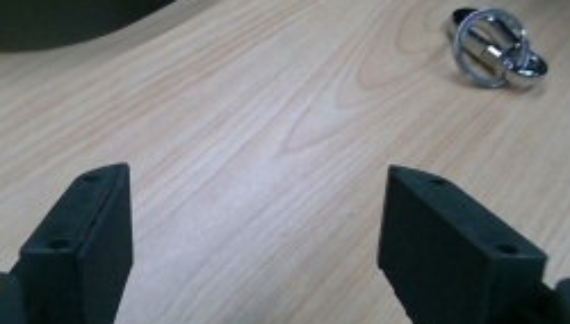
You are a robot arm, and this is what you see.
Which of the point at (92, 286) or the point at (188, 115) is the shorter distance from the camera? The point at (92, 286).
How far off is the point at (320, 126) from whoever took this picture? About 18.0 centimeters.
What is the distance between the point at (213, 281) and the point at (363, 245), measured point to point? About 4.6 centimeters.
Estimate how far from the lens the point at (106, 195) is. About 8.4 centimeters.
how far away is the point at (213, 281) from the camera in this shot About 13.6 centimeters.
